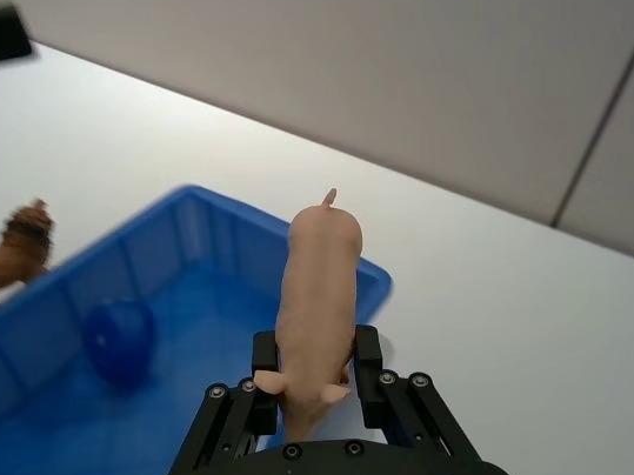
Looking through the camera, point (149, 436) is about 275 millimetres away.
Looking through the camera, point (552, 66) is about 381 millimetres away.
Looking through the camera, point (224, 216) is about 339 millimetres away.
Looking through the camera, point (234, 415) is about 138 millimetres away.
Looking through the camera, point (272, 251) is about 329 millimetres away.
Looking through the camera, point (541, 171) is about 432 millimetres away.
